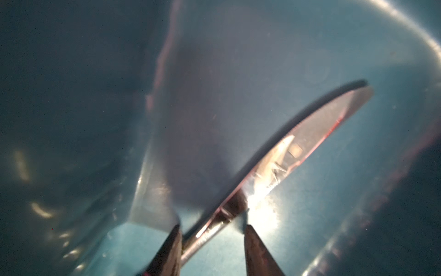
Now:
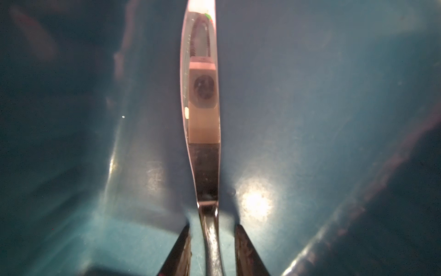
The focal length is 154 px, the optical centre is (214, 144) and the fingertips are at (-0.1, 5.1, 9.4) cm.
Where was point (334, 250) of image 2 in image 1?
[343, 260]
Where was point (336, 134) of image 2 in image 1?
[339, 153]
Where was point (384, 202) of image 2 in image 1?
[389, 214]
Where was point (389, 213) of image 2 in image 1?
[394, 224]
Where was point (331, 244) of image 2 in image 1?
[340, 255]
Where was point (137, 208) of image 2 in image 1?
[156, 215]
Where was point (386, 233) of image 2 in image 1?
[392, 244]
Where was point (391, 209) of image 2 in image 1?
[395, 221]
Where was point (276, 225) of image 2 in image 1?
[287, 237]
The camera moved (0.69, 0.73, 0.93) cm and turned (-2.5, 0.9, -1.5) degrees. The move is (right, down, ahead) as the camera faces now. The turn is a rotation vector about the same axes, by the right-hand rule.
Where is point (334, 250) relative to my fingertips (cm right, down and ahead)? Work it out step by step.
Same point in image 1: (343, 260)
Lens distortion: small
Without the rotation = (343, 260) rotated by (2.5, -0.9, 1.5) degrees = (332, 252)
Disparity in x = 332 - 334 = -2 px, too small to triangulate
Estimated depth: about 9.2 cm
Right of the camera: about 7.2 cm
Down from the camera: about 5.9 cm
Offset = (right, down, depth) - fingertips = (7.2, 5.9, 9.2) - (-0.1, 5.1, 9.4) = (7.3, 0.8, -0.2) cm
Between the fingers? no
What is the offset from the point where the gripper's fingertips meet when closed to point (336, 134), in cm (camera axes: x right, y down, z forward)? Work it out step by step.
Same point in image 1: (339, 153)
Lens distortion: small
Without the rotation = (339, 153) rotated by (2.5, -0.9, 1.5) degrees = (335, 149)
Disparity in y = 149 - 134 = 15 px
Pixels from centre = 149 - 144 = 5 px
Depth = (focal length * move down - pixels from centre * move ahead) / disparity = (154 * 0.73 - 5 * 0.93) / 15 = (112.42 - 4.65) / 15 = 107.77 / 15 = 7.2 cm
Right of the camera = (x - centre x) * depth / focal length = (336 - 214) * 7.2 / 154 = 5.7 cm
Down from the camera = (y - centre y) * depth / focal length = (134 - 144) * 7.2 / 154 = -0.5 cm
Offset = (right, down, depth) - fingertips = (5.7, -0.5, 7.2) - (-0.1, 5.1, 9.4) = (5.8, -5.6, -2.2) cm
Between the fingers? no
